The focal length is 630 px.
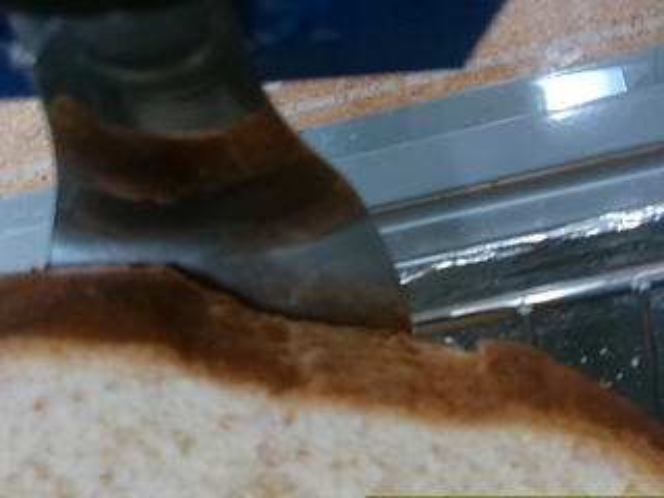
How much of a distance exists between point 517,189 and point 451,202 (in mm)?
15

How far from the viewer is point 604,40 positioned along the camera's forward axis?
15.3 cm

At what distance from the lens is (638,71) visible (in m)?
0.151

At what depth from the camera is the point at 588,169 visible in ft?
0.488

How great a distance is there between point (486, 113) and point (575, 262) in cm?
4.1

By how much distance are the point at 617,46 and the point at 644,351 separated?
0.076 meters

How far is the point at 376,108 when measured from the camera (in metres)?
0.155

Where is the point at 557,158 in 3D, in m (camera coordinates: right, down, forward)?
(0.051, -0.021, 0.152)

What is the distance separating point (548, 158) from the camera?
152mm

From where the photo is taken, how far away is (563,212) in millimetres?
142

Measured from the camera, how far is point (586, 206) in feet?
0.466

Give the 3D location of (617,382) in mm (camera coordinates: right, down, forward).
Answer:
(70, 35, 164)

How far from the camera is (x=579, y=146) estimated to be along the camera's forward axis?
15.1 cm

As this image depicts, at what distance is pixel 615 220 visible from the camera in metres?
0.140

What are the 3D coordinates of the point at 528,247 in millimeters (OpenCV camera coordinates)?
(41, 0, 141)

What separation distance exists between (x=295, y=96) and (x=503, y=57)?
0.051 meters

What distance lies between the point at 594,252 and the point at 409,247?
0.040 m
